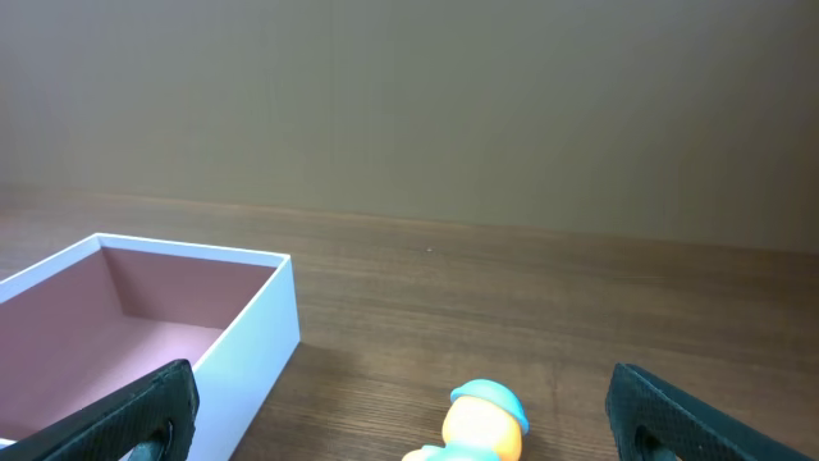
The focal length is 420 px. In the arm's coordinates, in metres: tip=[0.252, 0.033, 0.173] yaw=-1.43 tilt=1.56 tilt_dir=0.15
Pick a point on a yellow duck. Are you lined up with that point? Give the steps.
Yellow duck: at (484, 429)
Going straight down, the gripper lands: below the picture
Gap right in the picture ≈ 0.053 m
Gap up in the picture ≈ 0.110 m
Picture right, in the arm's axes = (cos(yaw), sin(yaw)) = (cos(-1.43), sin(-1.43)) = (0.140, -0.990)
Picture up, in the arm's axes = (-sin(yaw), cos(yaw)) = (0.990, 0.140)
Move = gap right × picture right + gap up × picture up = 0.053 × (0.140, -0.990) + 0.110 × (0.990, 0.140) = (0.116, -0.037) m
Goal = tip + move = (0.252, 0.033) + (0.116, -0.037) = (0.368, -0.004) m
Length of the move = √(0.116² + (-0.037)²) = 0.122 m
Lined up (within 0.02 m)? 0.122 ≥ 0.02, so no
